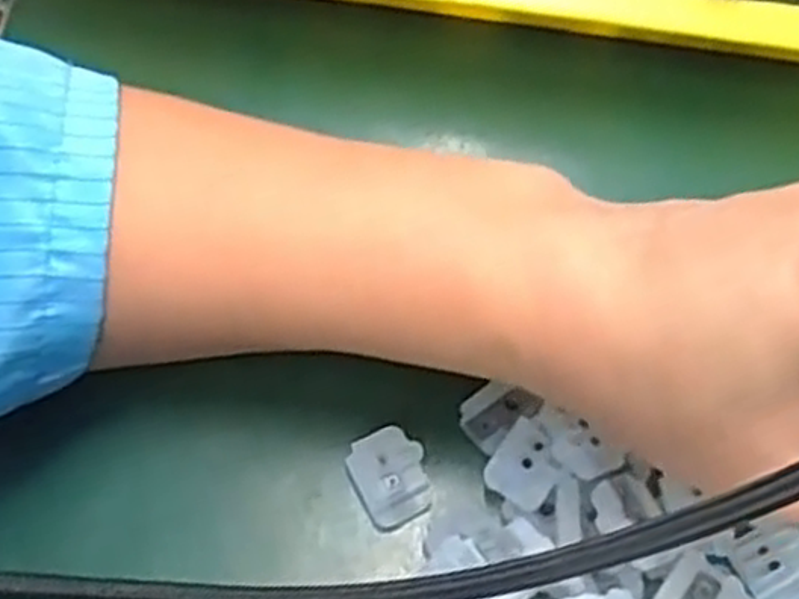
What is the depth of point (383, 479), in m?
0.246
